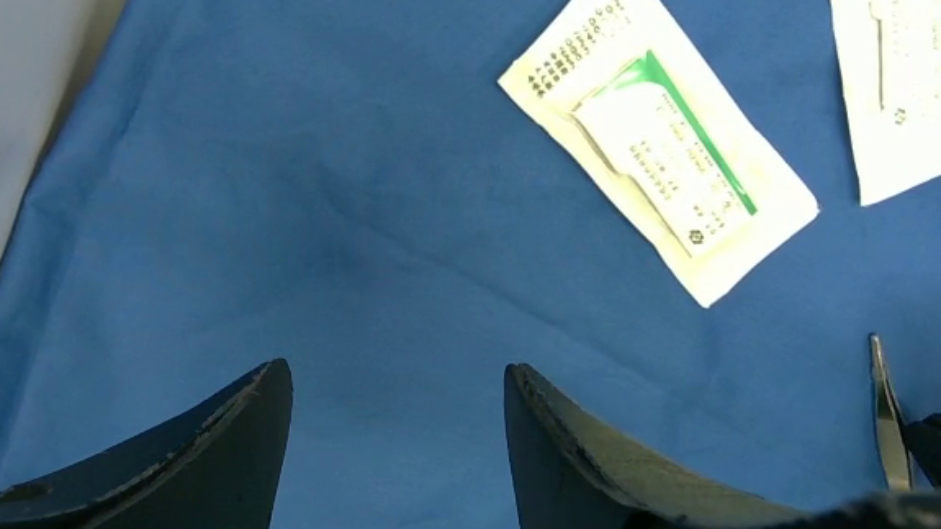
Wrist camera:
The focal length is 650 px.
Q1. How distant is the blue cloth at (295, 171) from the packet at (614, 81)?
A1. about 0.122 metres

Q2. Please work out how wide the packet at (614, 81) is.
A2. about 0.058 metres

